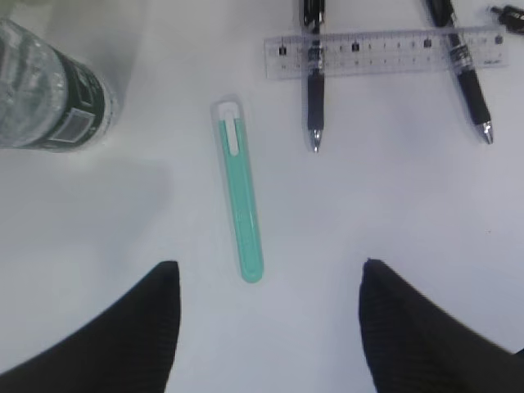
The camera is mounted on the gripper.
(1) Quick check: width of the green pen? Reply in plain English.
Solution: roughly 16 millimetres
(2) Actual length of the green pen, please. Reply in plain English.
Solution: Somewhere around 128 millimetres.
